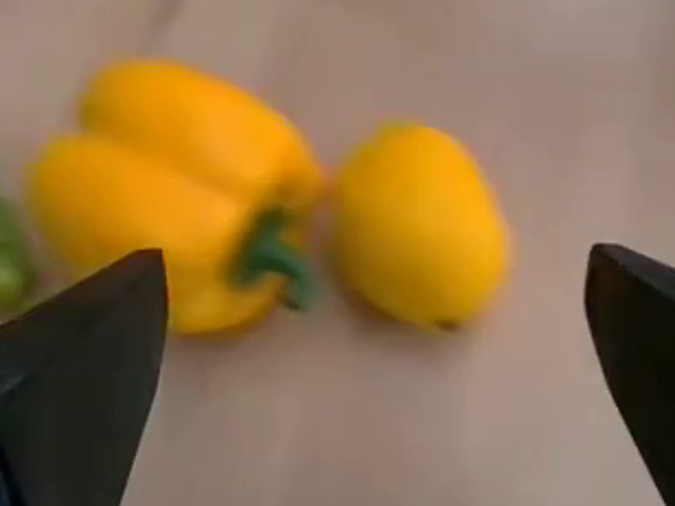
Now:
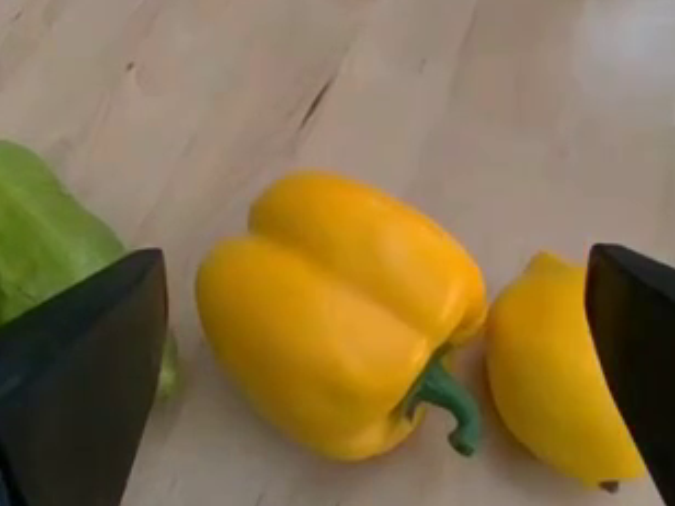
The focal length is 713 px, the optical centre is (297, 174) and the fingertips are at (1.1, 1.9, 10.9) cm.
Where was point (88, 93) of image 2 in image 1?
out of view
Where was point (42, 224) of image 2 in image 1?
out of view
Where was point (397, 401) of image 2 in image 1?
[221, 269]
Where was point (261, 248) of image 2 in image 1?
[88, 141]
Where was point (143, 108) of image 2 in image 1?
[0, 27]
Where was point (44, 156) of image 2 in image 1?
out of view
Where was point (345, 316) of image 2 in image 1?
[165, 195]
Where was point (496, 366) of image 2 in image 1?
[342, 231]
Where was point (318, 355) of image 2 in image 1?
[140, 234]
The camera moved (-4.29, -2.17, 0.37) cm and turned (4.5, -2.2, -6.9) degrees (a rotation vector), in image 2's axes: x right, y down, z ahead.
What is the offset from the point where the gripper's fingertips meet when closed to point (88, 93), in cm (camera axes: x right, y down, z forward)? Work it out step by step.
Same point in image 1: out of view, so can't triangulate
Depth ≈ 32.0 cm
Right of the camera = (x − centre x) × depth / focal length = (88 − 297) × 32.0 / 713 = -9.4 cm
Down from the camera = (y − centre y) × depth / focal length = (93 − 174) × 32.0 / 713 = -3.6 cm
From the fingertips = (right, down, depth) − fingertips = (-9.4, -3.6, 32.0) − (1.1, 1.9, 10.9) = (-10.5, -5.5, 21.1) cm
Would the fingertips close on that exact spot? no
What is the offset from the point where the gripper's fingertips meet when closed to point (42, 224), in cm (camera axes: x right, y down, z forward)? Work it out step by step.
Same point in image 1: out of view, so can't triangulate
Depth ≈ 23.0 cm
Right of the camera = (x − centre x) × depth / focal length = (42 − 297) × 23.0 / 713 = -8.2 cm
Down from the camera = (y − centre y) × depth / focal length = (224 − 174) × 23.0 / 713 = 1.6 cm
From the fingertips = (right, down, depth) − fingertips = (-8.2, 1.6, 23.0) − (1.1, 1.9, 10.9) = (-9.3, -0.3, 12.1) cm
Would the fingertips close on that exact spot? no
